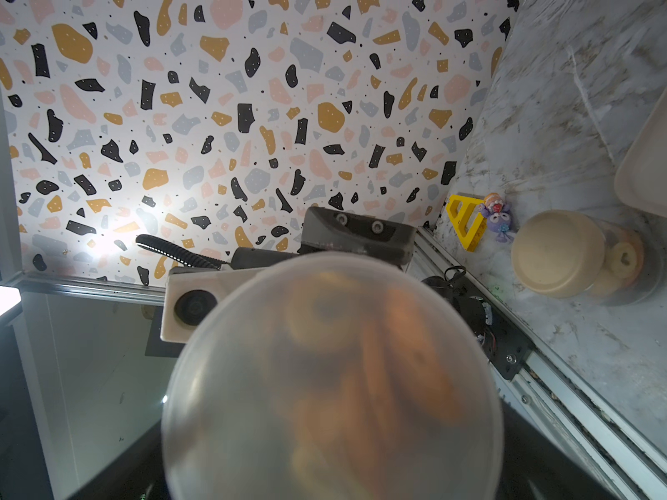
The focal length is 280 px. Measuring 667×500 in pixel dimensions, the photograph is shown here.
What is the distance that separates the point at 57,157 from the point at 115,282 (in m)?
0.279

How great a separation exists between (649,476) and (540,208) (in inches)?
11.84

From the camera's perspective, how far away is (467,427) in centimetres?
6.9

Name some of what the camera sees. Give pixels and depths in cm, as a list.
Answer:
- cream lid [557, 255]: 26.4 cm
- small purple toy [496, 218]: 45.6 cm

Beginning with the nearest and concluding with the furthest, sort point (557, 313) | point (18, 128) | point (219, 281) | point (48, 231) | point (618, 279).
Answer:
point (219, 281)
point (618, 279)
point (557, 313)
point (18, 128)
point (48, 231)

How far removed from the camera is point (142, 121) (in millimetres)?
596

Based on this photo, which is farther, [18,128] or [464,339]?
[18,128]

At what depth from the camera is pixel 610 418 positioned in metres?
0.296

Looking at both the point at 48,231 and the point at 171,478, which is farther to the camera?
the point at 48,231

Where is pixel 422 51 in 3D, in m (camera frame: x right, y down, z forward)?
(0.191, -0.397, 0.593)

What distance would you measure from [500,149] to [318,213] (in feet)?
1.579

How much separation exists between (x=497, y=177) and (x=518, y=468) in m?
0.530

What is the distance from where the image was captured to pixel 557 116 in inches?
15.91

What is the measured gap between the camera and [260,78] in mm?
586

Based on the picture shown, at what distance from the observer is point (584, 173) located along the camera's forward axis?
0.356 metres

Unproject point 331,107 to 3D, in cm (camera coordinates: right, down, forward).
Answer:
(-0.4, -29.5, 61.9)

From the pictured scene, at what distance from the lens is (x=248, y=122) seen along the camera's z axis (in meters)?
0.616

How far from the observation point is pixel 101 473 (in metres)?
0.065
